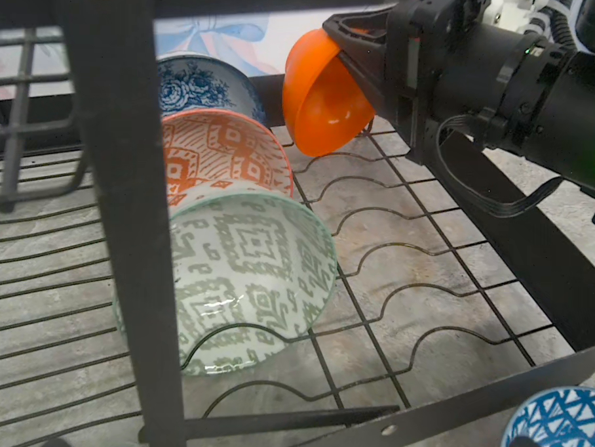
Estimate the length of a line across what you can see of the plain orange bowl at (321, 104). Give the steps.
Actual size ~ 9.3 cm
Edges: (291, 49), (344, 144)
Size in pixels = sqrt((344 - 291)**2 + (144 - 49)**2) = 109 px
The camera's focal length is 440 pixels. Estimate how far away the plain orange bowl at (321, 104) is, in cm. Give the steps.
Depth = focal length * actual size / size in pixels = 440 * 9.3 / 109 = 37.5 cm
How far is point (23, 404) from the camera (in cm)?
25.0
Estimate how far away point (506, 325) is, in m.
0.305
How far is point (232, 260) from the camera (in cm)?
28.1
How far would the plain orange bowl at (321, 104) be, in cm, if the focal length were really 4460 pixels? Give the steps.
Depth = focal length * actual size / size in pixels = 4460 * 9.3 / 109 = 380.5 cm
